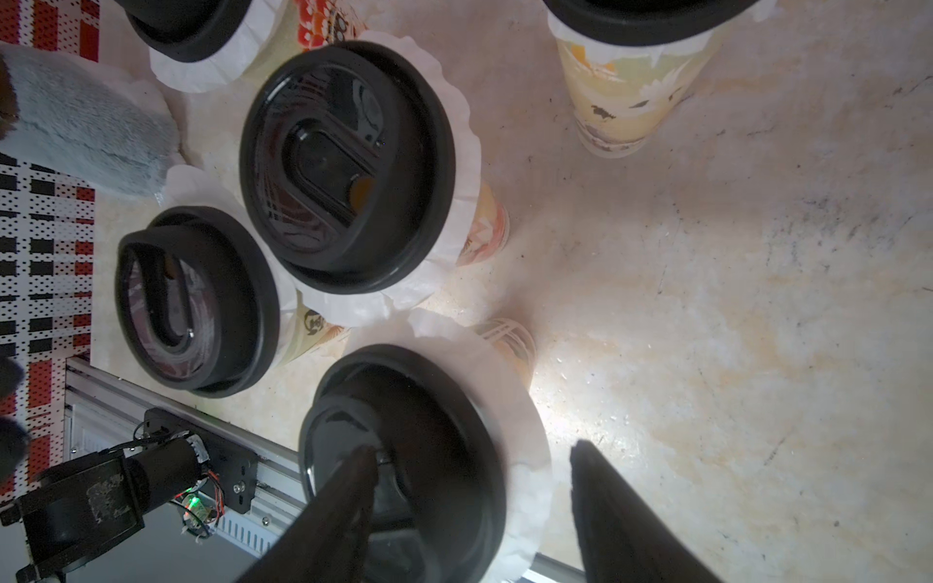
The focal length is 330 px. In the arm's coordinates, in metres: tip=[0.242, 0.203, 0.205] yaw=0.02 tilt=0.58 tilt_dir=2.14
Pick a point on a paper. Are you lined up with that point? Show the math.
Paper: at (531, 454)
Spot straight below the gripper: (489, 445)
Error right in the image ~ 0.013 m
Error up in the image ~ -0.005 m
Image right, in the arm's axes = (cos(yaw), sin(yaw)) = (cos(0.02), sin(0.02)) = (1.000, 0.020)
Image up, in the arm's axes = (-sin(yaw), cos(yaw)) = (-0.020, 1.000)
Move = error right * image right + error up * image up = 0.013 * (1.000, 0.020) + (-0.005) * (-0.020, 1.000) = (0.013, -0.005) m
Target = tip + move = (0.242, 0.203) + (0.013, -0.005) = (0.255, 0.198) m
Distance to move = sqrt(0.013**2 + (-0.005)**2) = 0.014 m
Lined up (within 0.02 m)? 0.014 < 0.02, so yes
